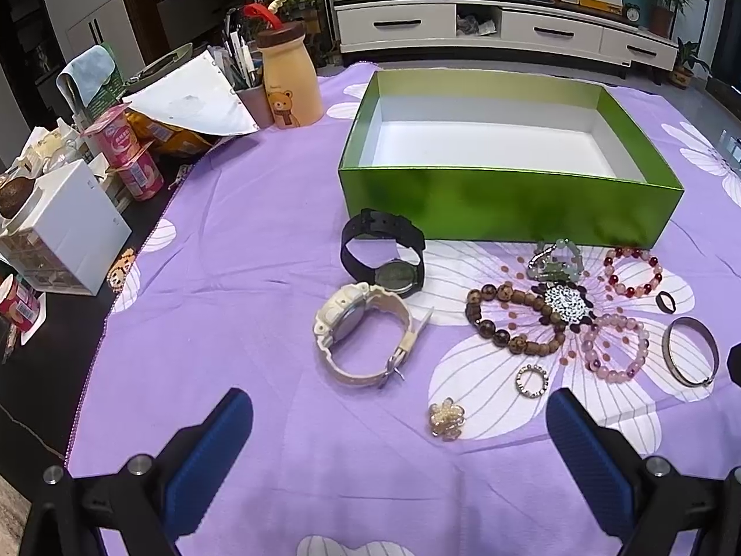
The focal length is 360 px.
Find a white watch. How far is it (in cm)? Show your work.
Pixel: (344, 311)
Edge pixels: (342, 382), (384, 289)
Size in pixels = sqrt((384 - 342)^2 + (382 - 289)^2) = 102 px
Actual size ≈ 6.6 cm
Distance = focal length * actual size / size in pixels = 360 * 6.6 / 102 = 23.3 cm
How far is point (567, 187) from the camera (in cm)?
22.9
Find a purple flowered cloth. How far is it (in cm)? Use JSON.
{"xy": [357, 534], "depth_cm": 16.8}
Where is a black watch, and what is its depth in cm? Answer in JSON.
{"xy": [399, 277], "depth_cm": 26.5}
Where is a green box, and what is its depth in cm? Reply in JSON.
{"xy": [457, 124], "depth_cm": 39.6}
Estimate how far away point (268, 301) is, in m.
0.266
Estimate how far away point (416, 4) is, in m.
1.352
